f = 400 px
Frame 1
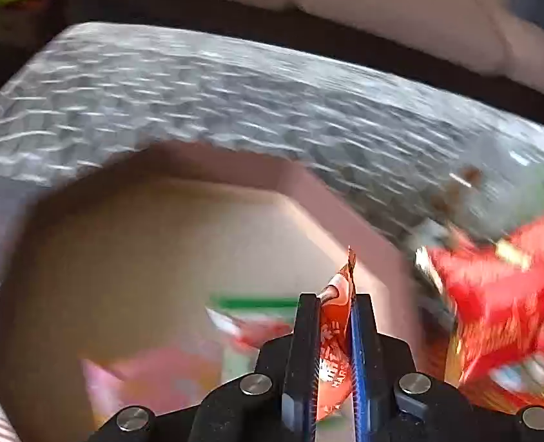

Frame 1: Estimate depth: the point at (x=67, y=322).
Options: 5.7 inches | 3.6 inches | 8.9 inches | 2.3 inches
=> 8.9 inches
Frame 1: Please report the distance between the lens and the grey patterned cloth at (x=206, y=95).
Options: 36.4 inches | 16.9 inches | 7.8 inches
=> 16.9 inches
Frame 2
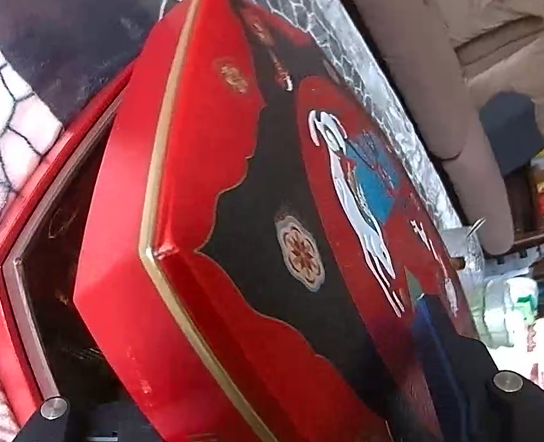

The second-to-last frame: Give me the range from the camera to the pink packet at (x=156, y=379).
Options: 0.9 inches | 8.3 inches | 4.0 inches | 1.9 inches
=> 8.3 inches
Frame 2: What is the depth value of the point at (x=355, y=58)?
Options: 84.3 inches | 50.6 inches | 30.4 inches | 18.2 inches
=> 18.2 inches
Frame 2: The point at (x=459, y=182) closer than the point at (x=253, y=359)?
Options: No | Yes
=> No
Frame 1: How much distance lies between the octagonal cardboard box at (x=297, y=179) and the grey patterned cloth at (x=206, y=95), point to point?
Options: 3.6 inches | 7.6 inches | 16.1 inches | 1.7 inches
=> 7.6 inches
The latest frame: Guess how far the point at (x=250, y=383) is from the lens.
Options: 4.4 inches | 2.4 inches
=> 2.4 inches
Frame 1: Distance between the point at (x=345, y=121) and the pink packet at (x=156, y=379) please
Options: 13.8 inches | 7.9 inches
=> 13.8 inches
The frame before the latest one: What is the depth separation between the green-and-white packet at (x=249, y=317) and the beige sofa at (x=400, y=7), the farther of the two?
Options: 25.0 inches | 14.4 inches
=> 25.0 inches
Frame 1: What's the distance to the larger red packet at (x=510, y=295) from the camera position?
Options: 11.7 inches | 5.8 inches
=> 5.8 inches
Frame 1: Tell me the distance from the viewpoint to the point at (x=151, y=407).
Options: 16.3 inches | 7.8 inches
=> 7.8 inches
